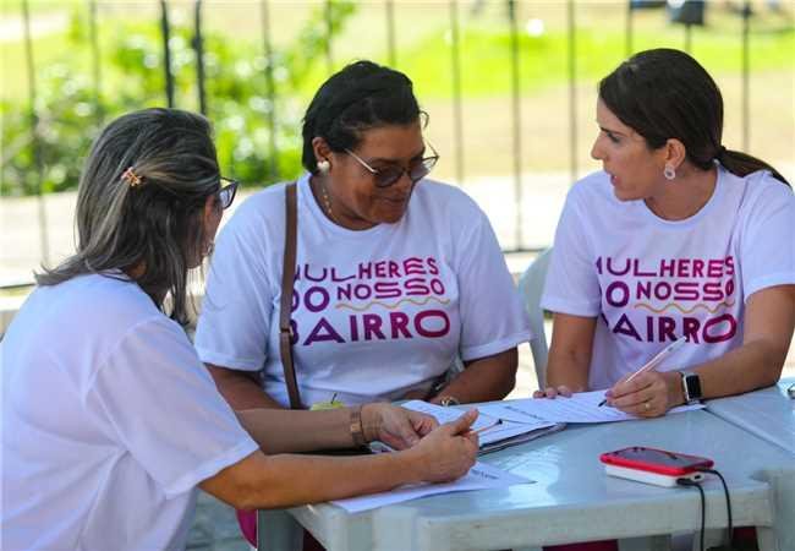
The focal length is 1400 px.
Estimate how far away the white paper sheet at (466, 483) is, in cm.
215.2
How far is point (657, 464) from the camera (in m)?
2.137
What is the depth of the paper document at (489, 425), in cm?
248.4
